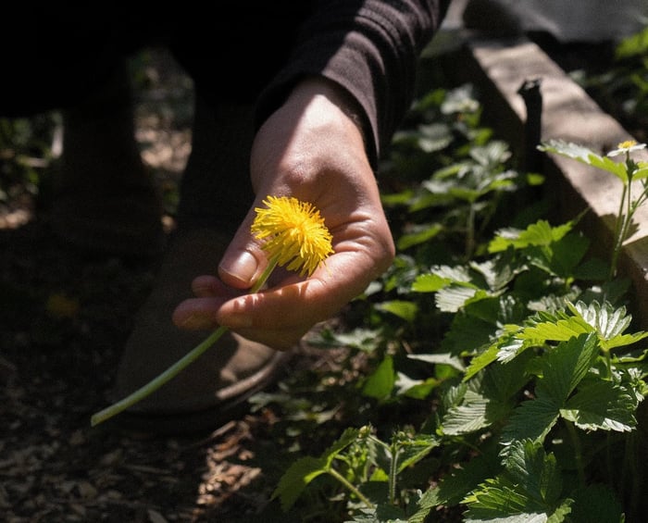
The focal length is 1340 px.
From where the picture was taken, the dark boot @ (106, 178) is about 117.9 cm away.
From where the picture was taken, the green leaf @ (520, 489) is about 63.9 cm away.
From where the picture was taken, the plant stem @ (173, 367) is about 73.3 cm away.
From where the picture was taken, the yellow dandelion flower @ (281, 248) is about 67.9 cm away.
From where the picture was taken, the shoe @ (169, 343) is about 92.0 cm away.
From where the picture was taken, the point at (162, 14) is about 109.3 cm away.
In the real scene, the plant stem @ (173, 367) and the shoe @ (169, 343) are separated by 18.9 cm, point to point.
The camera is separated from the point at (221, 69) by 103.8 cm.
